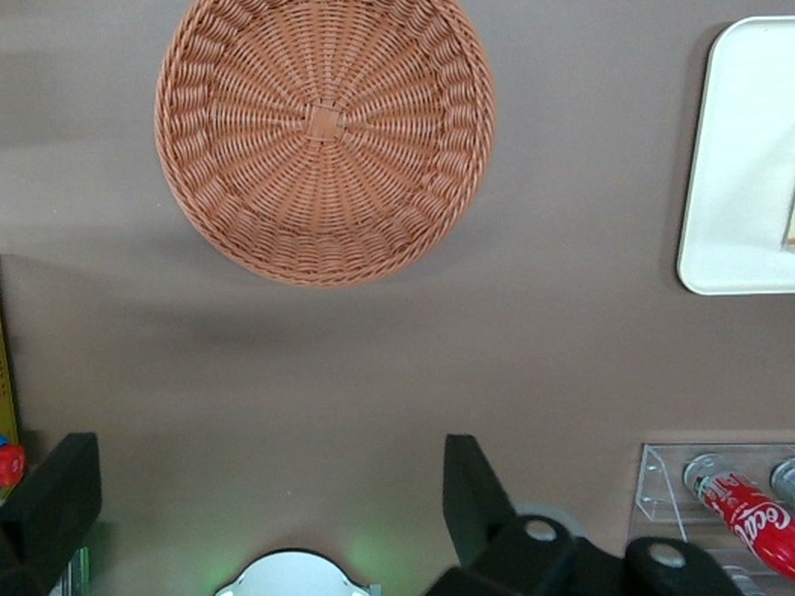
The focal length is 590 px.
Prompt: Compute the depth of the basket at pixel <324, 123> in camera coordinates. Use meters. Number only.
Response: 0.547

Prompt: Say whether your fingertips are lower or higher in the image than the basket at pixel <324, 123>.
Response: lower

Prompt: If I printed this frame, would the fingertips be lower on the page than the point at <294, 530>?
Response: no

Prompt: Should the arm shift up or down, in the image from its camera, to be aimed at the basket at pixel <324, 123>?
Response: up

